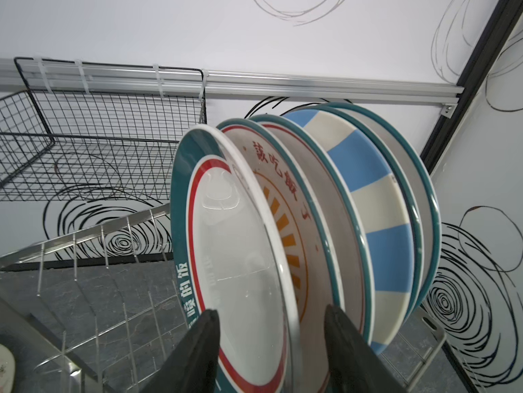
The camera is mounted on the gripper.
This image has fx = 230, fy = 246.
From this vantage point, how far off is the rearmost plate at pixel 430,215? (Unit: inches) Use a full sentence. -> Relative to the camera, the rearmost plate at pixel 430,215 sits at a depth of 5.7 inches.
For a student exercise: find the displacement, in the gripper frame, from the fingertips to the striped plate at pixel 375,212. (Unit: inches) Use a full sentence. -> For the jaws to reach the striped plate at pixel 375,212, they need to travel 2.6 inches right, 0.5 inches up and 2.1 inches forward.
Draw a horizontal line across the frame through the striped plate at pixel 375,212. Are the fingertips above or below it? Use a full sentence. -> The fingertips appear below the striped plate at pixel 375,212 in the frame.
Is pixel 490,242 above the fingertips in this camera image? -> Yes.
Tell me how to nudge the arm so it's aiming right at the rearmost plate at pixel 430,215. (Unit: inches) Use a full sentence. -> To line the gripper up with the rearmost plate at pixel 430,215, it should move 4.0 inches right and 0.3 inches up.
